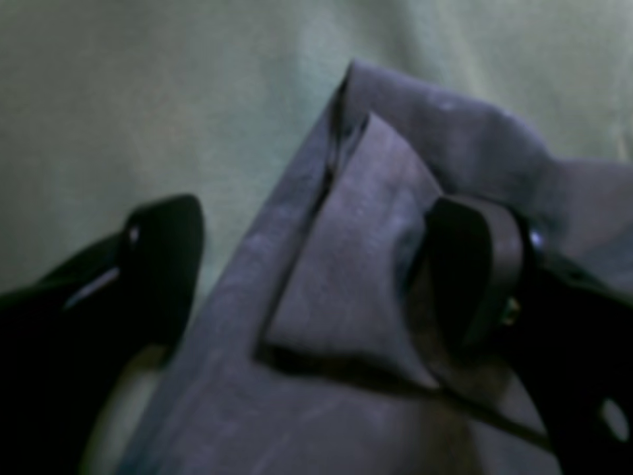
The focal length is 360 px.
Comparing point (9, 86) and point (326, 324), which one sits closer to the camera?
point (326, 324)

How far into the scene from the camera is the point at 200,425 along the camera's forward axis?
8.7 cm

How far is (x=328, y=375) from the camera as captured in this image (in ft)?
0.304

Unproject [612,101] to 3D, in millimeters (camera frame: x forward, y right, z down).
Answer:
(126, 106, -49)

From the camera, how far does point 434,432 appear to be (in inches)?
3.58

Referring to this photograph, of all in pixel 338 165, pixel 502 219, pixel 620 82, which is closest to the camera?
pixel 502 219

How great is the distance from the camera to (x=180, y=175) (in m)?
0.115

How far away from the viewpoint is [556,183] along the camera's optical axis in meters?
0.104

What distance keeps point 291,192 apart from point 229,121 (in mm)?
37

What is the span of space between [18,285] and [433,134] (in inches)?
5.21

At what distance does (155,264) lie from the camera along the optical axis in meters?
0.078

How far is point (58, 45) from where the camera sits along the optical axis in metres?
0.115

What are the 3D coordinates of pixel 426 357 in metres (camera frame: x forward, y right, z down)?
(0.092, 0.028, 0.031)

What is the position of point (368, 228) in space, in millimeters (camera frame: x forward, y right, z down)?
(95, 14, -2)

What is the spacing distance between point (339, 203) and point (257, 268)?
28 mm

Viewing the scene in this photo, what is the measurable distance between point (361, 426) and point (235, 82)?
0.110 meters

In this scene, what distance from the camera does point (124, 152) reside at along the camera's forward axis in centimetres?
11.5

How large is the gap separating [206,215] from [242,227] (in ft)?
0.054

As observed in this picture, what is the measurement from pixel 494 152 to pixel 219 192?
0.084m

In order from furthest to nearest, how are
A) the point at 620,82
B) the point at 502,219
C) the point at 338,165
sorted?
the point at 620,82
the point at 338,165
the point at 502,219

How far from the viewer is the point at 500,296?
0.074m

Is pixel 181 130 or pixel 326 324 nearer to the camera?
pixel 326 324
